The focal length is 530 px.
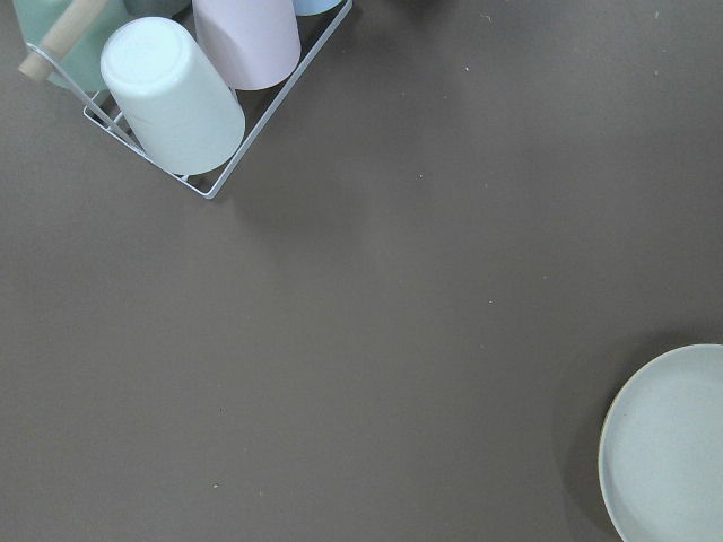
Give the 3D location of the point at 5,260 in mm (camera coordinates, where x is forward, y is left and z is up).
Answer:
(447, 305, 12)

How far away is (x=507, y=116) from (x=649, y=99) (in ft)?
0.451

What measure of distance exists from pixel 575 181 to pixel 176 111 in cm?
34.7

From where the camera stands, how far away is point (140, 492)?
433 mm

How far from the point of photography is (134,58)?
0.310m

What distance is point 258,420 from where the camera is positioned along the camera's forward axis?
444mm

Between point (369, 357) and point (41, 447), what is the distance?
0.282 metres

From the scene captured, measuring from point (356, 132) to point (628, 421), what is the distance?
13.78 inches

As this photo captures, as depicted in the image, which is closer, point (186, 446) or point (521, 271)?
point (186, 446)

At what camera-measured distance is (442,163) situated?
0.477 m

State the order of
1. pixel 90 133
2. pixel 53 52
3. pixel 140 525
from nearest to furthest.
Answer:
pixel 53 52
pixel 140 525
pixel 90 133

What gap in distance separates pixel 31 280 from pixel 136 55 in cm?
24.3

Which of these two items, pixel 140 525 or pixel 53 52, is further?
pixel 140 525

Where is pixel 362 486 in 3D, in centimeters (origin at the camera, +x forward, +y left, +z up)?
(44.3, 0.0, -17.9)

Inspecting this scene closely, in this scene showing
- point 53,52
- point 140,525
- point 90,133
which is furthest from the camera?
point 90,133

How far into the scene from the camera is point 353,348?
455 mm

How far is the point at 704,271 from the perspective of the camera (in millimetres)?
478

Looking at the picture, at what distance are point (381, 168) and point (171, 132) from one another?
19.4 centimetres

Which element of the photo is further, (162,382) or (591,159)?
(591,159)

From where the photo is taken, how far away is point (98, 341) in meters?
0.444

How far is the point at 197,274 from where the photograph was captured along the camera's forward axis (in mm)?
455

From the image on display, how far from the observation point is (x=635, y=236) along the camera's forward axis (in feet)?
1.569

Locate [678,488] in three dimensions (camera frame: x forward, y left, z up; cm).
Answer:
(45.4, -27.5, -18.6)
